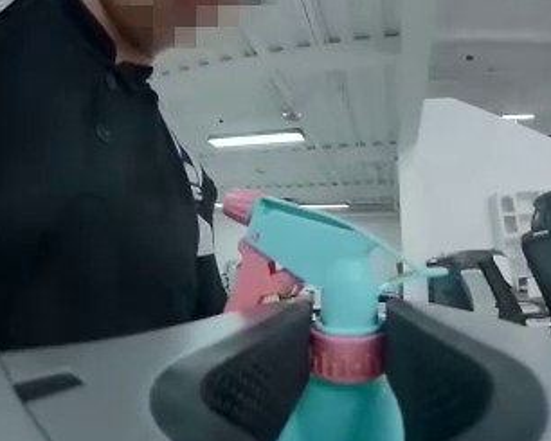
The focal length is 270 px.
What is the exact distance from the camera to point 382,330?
0.089 m

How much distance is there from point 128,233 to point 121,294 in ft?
0.202

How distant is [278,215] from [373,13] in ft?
6.461

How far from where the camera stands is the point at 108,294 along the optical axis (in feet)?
0.870

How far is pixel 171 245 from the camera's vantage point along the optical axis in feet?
1.132

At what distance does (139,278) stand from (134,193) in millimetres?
89

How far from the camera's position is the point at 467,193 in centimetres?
258.8

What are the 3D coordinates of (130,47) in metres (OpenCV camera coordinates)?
(-0.199, -0.208, 0.301)

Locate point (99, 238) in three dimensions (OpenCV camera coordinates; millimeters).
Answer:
(-169, 22, 257)

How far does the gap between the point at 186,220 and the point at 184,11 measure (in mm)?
258

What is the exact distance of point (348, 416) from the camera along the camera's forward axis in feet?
0.291

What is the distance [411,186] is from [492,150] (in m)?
1.155

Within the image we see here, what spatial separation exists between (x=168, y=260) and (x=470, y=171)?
3.318 metres

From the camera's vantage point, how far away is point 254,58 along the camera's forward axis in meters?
2.013

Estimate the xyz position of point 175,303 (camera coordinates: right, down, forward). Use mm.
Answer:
(-125, 104, 346)

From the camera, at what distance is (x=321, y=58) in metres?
1.802

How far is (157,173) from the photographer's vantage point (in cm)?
33.8

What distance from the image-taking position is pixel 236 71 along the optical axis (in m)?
2.133
